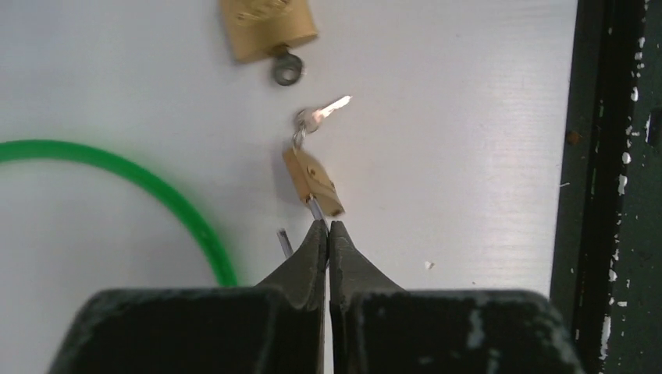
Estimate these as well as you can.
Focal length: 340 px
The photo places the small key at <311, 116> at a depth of 201 mm.
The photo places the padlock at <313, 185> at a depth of 191 mm.
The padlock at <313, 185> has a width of 21 mm.
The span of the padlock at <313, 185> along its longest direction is 43 mm.
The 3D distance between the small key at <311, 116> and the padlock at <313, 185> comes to 42 mm.
